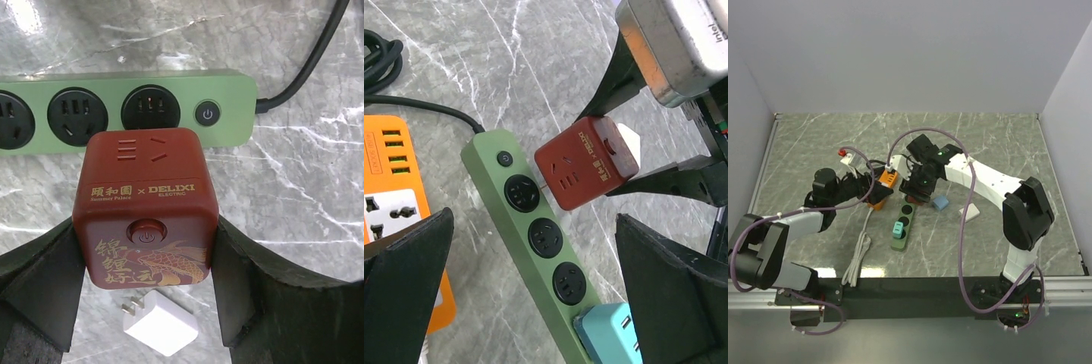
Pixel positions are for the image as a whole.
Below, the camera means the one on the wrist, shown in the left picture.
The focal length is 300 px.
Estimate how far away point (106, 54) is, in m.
0.20
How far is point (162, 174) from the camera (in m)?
0.12
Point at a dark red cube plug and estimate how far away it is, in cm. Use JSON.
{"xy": [147, 212], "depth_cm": 10.9}
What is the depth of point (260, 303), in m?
0.07
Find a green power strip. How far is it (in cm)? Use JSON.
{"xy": [229, 99], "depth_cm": 18.3}
